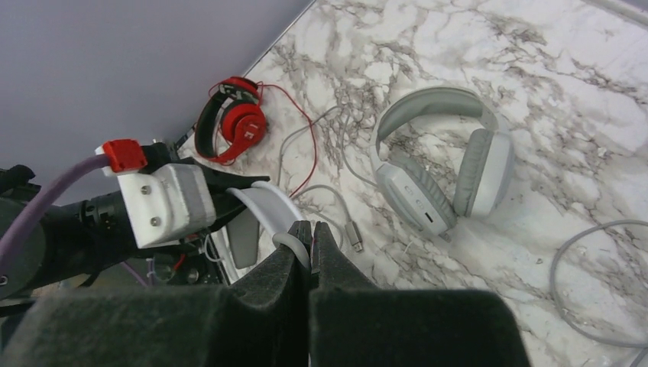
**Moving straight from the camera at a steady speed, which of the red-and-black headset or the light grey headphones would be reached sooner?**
the light grey headphones

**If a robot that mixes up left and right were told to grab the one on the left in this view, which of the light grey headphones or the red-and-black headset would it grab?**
the light grey headphones

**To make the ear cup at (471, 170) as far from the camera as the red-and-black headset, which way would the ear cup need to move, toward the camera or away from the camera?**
away from the camera

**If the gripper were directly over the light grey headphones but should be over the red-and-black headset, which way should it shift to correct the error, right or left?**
left

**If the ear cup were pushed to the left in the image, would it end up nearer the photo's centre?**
yes

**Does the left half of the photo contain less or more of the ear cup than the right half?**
less

